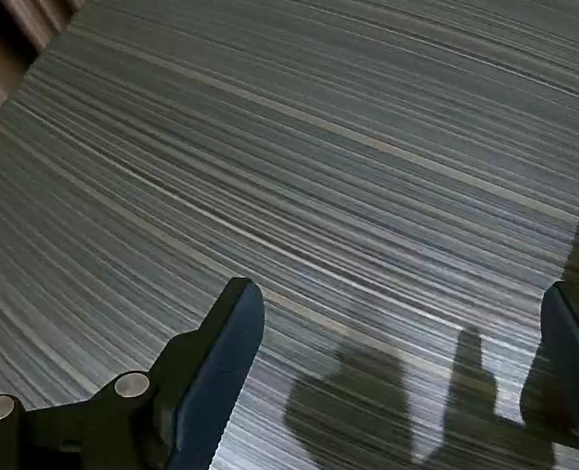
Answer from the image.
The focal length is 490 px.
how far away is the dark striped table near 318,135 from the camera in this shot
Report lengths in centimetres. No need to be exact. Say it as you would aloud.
twenty-two centimetres
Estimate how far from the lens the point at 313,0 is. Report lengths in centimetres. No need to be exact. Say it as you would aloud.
twenty-five centimetres
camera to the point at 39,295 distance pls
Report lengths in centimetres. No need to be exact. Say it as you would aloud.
twenty-one centimetres
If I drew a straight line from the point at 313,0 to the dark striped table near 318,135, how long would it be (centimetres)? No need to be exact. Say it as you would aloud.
nine centimetres
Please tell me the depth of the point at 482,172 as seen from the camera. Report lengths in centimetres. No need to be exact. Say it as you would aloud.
nineteen centimetres
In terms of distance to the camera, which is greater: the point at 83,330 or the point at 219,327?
the point at 83,330
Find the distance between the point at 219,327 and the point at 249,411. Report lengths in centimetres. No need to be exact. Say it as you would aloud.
ten centimetres
